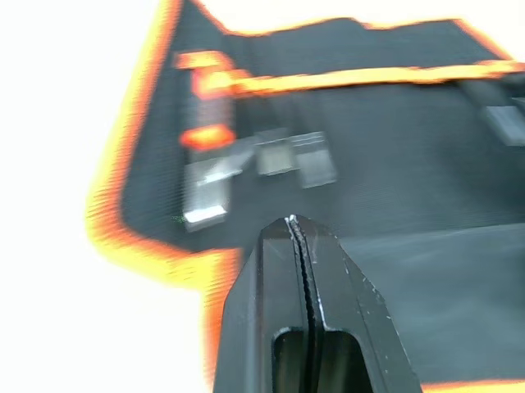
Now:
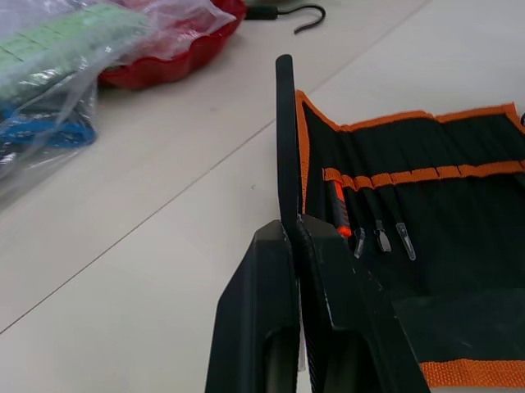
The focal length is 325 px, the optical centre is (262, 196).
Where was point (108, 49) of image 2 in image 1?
out of view
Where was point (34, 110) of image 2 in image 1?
out of view
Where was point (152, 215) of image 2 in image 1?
out of view
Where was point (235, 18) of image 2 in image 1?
out of view
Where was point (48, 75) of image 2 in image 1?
out of view
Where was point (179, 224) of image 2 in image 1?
out of view
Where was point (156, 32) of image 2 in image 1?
out of view
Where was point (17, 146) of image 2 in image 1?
out of view
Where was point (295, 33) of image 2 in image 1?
out of view
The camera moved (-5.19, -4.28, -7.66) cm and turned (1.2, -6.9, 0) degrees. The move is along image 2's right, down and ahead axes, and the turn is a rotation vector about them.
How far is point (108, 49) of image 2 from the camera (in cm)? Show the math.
In image 1: out of view, so can't triangulate
Depth by eye ≈ 32.6 cm
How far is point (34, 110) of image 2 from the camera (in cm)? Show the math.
In image 1: out of view, so can't triangulate
Depth by eye ≈ 30.3 cm
